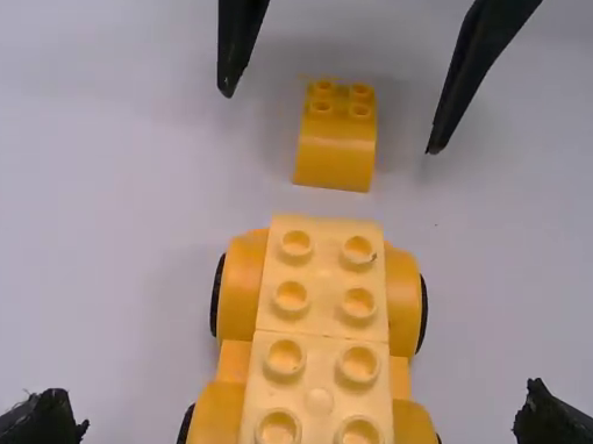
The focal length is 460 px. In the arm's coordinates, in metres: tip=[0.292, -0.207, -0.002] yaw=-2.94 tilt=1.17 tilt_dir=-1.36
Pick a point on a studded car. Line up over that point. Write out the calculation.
Studded car: pixel (319, 387)
Where the gripper would land: (293, 419)
Offset right in the image: about 0.006 m
Offset up in the image: about 0.007 m
Image right, in the arm's axes = (cos(yaw), sin(yaw)) = (cos(-2.94), sin(-2.94)) = (-0.980, -0.200)
Image up, in the arm's axes = (-sin(yaw), cos(yaw)) = (0.200, -0.980)
Move = offset right * image right + offset up * image up = 0.006 * (-0.980, -0.200) + 0.007 * (0.200, -0.980) = (-0.004, -0.008) m
Target = tip + move = (0.292, -0.207) + (-0.004, -0.008) = (0.288, -0.215) m
Distance to move = sqrt((-0.004)^2 + (-0.008)^2) = 0.009 m
Lined up before moving (within 0.02 m)? 0.009 < 0.02, so yes
